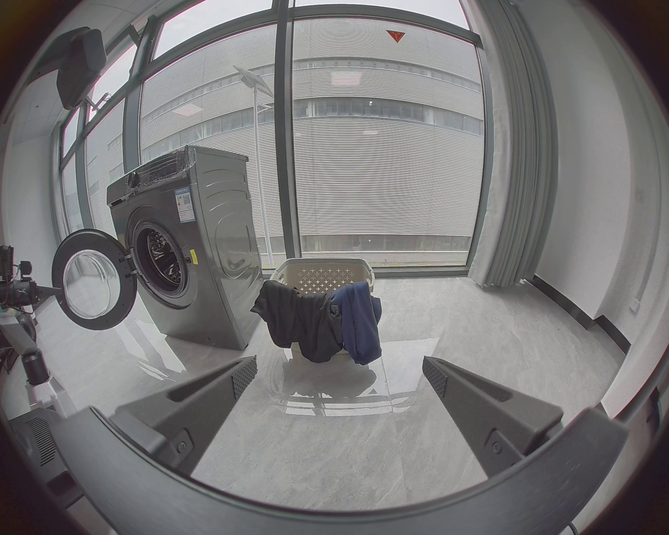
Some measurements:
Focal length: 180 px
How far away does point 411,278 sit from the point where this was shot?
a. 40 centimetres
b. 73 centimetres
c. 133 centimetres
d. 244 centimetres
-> c
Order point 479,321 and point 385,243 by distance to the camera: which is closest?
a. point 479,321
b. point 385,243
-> a
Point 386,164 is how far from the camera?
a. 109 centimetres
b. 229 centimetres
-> a
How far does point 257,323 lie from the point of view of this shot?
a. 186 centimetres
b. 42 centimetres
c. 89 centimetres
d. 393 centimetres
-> c
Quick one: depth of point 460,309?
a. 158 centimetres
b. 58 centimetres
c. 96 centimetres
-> c
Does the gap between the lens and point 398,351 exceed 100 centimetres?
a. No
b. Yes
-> a
